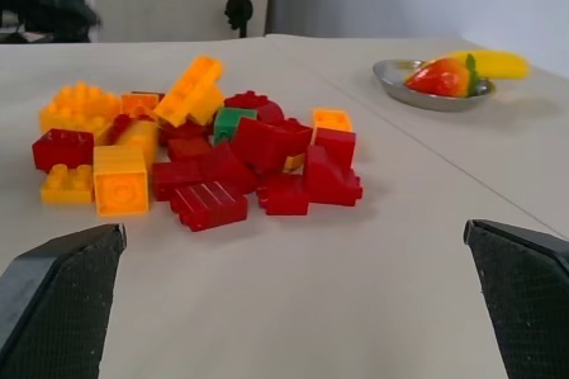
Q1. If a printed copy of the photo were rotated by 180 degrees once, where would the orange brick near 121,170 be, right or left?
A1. right

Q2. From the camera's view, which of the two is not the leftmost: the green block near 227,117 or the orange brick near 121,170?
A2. the green block

